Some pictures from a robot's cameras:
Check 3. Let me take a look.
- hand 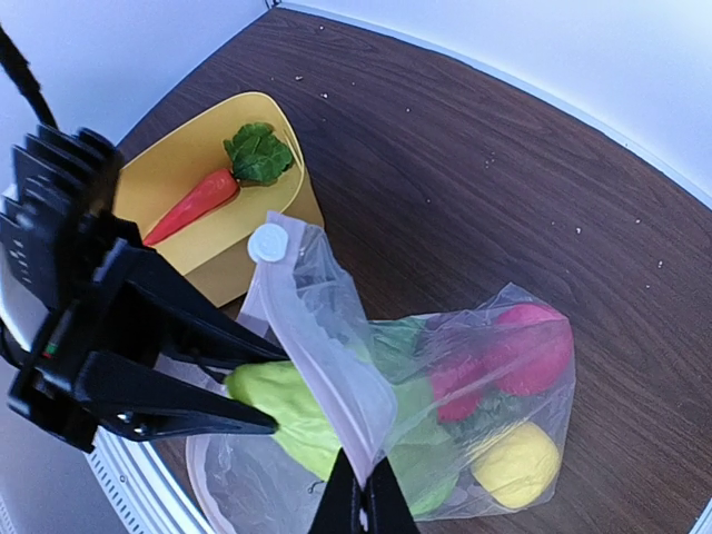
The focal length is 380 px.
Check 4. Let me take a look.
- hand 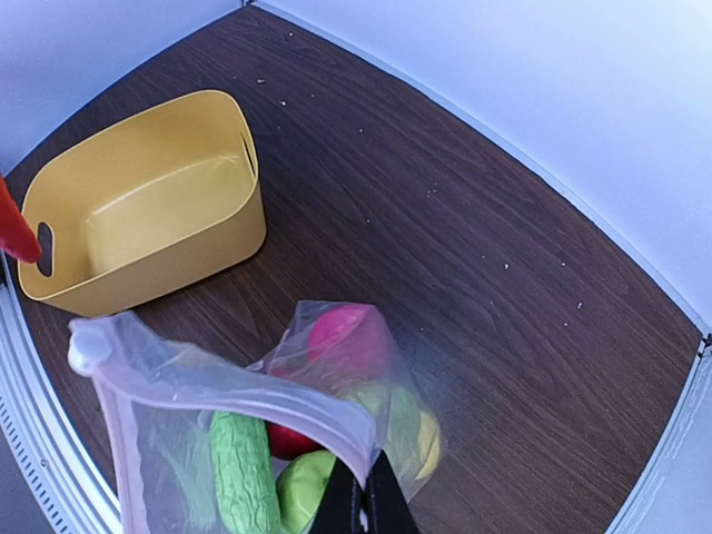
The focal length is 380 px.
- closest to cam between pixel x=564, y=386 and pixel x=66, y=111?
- Pixel x=564, y=386.
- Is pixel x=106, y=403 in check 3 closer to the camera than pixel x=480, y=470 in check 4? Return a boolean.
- True
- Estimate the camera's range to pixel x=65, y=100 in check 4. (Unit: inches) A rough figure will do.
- 22 in.
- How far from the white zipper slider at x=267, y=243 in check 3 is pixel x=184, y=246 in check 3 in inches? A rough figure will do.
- 16 in.
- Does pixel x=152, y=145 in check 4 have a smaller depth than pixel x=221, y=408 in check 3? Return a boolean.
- False
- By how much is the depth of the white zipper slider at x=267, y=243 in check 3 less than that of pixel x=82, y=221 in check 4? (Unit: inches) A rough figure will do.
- 12 in.
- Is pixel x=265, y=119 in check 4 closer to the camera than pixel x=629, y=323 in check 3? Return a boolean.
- False
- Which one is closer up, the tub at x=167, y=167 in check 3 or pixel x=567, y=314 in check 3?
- Pixel x=567, y=314 in check 3.
